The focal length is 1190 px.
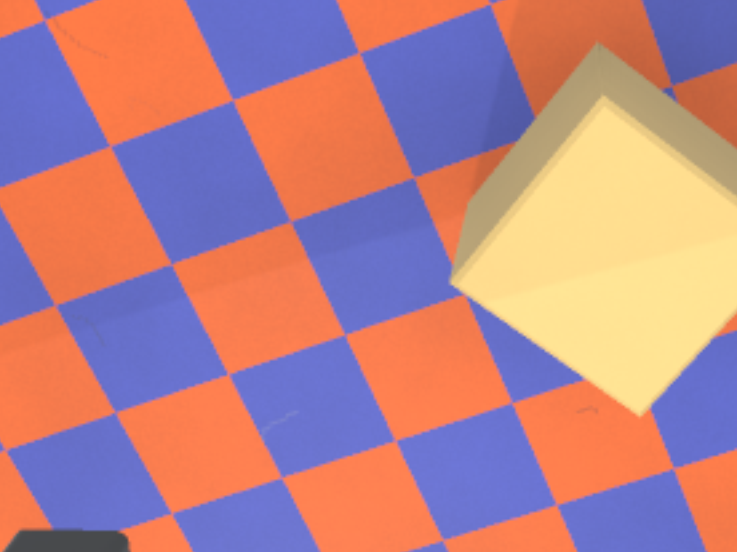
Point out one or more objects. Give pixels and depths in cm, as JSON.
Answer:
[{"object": "block", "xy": [620, 233], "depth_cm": 16.3}]

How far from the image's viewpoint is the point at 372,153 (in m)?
0.20

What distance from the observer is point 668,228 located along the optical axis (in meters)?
0.16

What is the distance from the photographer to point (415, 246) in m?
0.21

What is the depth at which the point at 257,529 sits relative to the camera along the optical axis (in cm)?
23.5

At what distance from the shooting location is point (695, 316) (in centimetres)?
16.6

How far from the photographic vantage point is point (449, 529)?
0.751 feet

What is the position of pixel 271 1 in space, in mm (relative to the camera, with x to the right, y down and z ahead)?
(-16, -44, 194)

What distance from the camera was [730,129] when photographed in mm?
190

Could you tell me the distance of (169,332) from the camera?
22.1 cm

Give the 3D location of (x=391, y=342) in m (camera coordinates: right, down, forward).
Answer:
(0.004, 0.012, 0.215)
